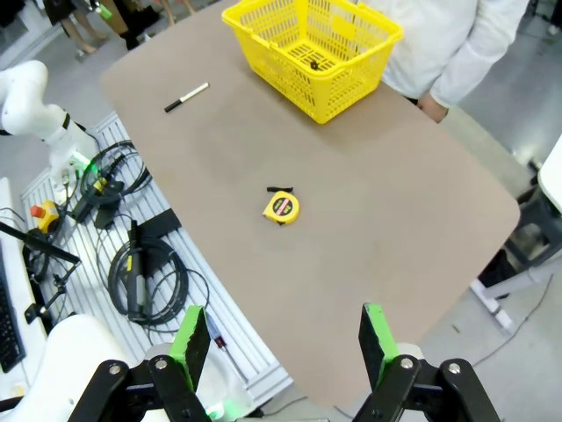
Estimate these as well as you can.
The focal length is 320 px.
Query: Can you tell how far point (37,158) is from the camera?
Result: around 2.165 meters
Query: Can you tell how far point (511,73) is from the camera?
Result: around 1.614 meters
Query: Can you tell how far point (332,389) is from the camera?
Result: around 0.492 meters
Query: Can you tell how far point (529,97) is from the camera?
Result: around 1.521 meters
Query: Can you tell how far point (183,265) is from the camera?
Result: around 0.792 meters
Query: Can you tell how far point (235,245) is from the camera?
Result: around 0.640 meters
